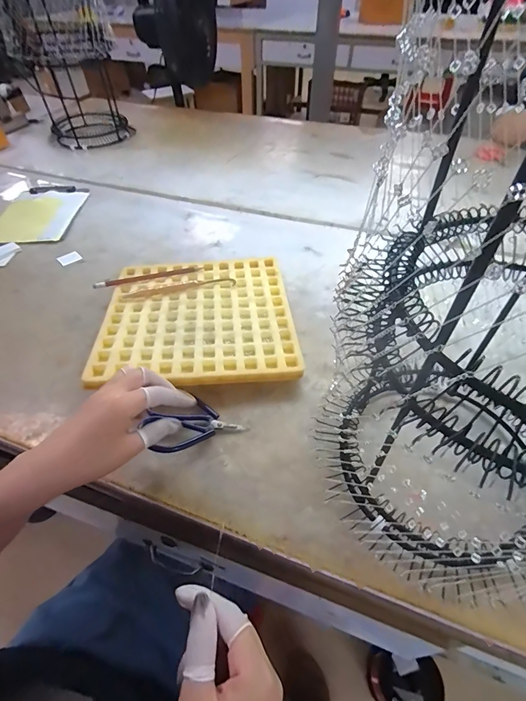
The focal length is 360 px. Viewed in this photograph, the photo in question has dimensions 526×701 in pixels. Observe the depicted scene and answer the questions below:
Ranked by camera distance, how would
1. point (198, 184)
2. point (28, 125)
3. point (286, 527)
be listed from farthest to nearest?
1. point (28, 125)
2. point (198, 184)
3. point (286, 527)

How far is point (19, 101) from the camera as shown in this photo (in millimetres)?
1009

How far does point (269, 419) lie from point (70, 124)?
98.7 cm

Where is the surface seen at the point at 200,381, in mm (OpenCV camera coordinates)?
(-73, 37, 418)

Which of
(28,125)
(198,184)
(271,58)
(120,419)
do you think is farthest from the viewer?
(271,58)

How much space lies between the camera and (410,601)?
0.969 feet

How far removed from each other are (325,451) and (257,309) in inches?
9.03

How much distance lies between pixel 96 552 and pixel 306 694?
1.661ft

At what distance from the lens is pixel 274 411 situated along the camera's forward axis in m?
0.419

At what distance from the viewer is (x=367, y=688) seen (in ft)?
2.486

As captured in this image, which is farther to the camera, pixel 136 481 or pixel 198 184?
pixel 198 184

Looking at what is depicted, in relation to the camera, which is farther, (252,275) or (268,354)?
(252,275)

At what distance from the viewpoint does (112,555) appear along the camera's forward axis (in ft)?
1.627

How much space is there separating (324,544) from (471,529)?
0.439ft

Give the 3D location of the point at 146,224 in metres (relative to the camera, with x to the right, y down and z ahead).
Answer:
(-0.225, -0.244, 0.691)

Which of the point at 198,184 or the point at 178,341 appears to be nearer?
the point at 178,341

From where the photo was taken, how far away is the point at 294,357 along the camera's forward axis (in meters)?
0.442

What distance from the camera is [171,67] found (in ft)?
3.736

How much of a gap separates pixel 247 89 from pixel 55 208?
7.187ft

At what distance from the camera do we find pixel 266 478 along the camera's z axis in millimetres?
374

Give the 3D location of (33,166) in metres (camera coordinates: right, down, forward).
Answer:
(-0.528, -0.424, 0.820)

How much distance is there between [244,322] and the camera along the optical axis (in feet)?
1.610

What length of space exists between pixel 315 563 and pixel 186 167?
837 mm
